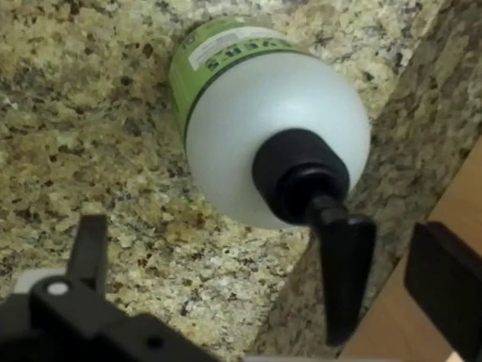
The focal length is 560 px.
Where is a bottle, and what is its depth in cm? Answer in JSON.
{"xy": [272, 120], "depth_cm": 18.2}
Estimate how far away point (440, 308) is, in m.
0.144
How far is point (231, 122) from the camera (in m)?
0.187
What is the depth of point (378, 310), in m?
0.265
